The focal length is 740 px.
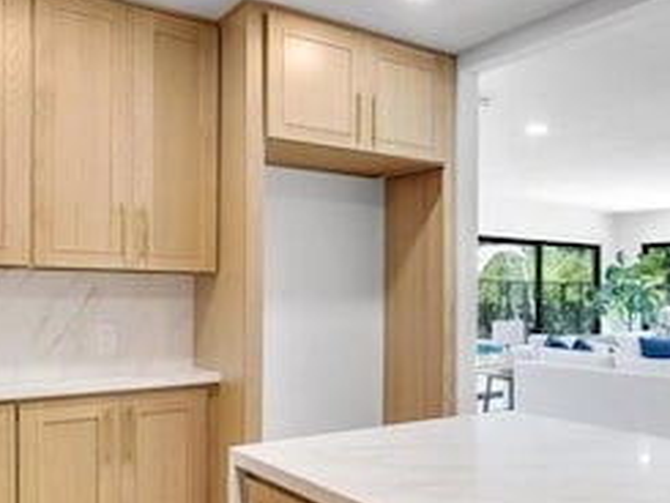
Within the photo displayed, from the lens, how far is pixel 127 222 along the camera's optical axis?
3318 mm

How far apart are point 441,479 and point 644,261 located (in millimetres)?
8861

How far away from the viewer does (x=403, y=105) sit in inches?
141

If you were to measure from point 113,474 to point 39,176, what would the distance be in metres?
1.22

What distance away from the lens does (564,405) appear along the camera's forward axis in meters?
5.18

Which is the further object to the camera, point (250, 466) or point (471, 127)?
point (471, 127)

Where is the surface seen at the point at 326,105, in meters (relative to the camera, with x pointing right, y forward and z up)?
(-0.01, 3.36, 0.63)

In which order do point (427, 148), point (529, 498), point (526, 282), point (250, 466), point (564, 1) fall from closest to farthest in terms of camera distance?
point (529, 498) < point (250, 466) < point (564, 1) < point (427, 148) < point (526, 282)

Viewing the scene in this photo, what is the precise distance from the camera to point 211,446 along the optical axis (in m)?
3.30

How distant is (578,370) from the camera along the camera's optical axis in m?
5.07

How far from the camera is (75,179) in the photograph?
324cm

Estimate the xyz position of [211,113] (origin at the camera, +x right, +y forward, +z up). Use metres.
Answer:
(-0.51, 3.50, 0.60)

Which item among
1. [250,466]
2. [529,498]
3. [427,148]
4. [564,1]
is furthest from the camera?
[427,148]

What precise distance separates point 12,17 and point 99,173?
640 millimetres

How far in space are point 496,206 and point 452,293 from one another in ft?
17.3

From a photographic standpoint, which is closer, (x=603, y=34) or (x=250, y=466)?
(x=250, y=466)

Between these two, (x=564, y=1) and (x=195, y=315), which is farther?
(x=195, y=315)

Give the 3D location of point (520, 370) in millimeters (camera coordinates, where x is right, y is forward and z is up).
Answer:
(1483, 5597, -944)

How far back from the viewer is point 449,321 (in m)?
3.62

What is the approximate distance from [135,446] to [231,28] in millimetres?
1828

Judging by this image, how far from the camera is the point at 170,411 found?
10.6ft

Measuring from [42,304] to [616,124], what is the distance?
380 centimetres

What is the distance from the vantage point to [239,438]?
3128mm
